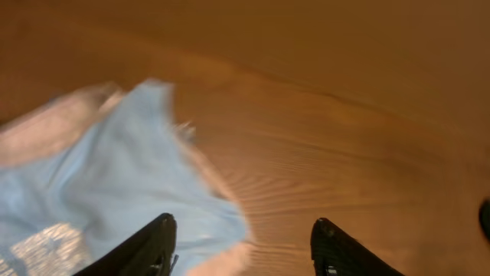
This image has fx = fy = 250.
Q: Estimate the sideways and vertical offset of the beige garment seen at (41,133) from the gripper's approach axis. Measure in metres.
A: 0.215 left / 0.038 down
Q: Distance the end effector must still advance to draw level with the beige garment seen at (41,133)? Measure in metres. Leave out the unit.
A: 0.165
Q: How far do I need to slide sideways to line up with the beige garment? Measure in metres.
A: 0.215 left
